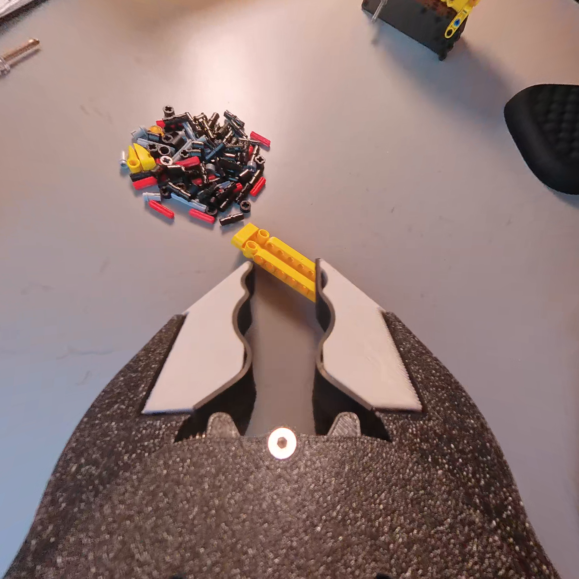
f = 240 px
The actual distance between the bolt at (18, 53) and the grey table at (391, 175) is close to 27.6cm.
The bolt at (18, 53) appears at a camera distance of 16.0cm.
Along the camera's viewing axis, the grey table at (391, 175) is 20.6cm out.
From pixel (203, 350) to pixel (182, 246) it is 9.8cm.
